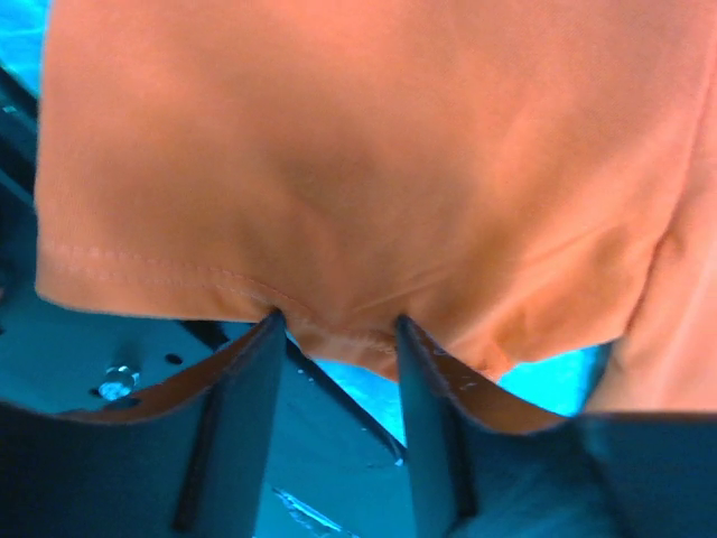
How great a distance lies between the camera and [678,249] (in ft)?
0.415

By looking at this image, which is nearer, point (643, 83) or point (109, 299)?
point (643, 83)

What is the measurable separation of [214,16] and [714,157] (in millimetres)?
124

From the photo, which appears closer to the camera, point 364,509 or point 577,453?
point 577,453

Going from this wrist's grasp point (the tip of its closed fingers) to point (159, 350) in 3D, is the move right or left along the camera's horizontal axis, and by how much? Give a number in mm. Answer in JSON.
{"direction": "left", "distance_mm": 61}

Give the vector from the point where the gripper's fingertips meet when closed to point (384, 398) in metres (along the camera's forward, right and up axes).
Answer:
(0.027, 0.017, -0.033)

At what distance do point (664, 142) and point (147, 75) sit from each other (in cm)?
12.4

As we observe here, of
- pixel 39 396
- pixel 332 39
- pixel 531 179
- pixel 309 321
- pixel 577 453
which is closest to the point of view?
pixel 577 453

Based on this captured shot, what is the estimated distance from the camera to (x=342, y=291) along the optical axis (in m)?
0.133

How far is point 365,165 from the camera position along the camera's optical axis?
0.364ft

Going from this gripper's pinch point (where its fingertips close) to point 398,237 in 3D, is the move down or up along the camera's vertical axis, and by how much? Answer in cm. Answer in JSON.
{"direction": "up", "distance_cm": 2.7}

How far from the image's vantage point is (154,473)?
5.5 cm

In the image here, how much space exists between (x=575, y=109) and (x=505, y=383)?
0.103m

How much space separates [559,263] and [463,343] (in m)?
0.039

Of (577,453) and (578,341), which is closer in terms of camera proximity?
(577,453)

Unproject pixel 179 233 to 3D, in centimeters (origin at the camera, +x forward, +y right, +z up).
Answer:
(11.9, -4.8, 1.0)

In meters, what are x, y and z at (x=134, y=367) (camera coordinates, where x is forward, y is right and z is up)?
(0.155, -0.079, -0.034)

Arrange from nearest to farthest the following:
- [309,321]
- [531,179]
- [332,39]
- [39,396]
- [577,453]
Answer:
[577,453]
[332,39]
[531,179]
[309,321]
[39,396]

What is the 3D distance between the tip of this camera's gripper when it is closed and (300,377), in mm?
30

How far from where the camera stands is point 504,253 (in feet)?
0.410

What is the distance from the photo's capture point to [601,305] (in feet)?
0.449

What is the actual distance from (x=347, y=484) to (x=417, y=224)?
0.513 ft

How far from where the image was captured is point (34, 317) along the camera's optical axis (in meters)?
0.140

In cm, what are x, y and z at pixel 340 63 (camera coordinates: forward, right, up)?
(9.6, -0.4, 4.6)

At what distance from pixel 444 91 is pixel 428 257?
4.6 centimetres

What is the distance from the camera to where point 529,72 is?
10.1 centimetres

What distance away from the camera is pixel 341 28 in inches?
3.64
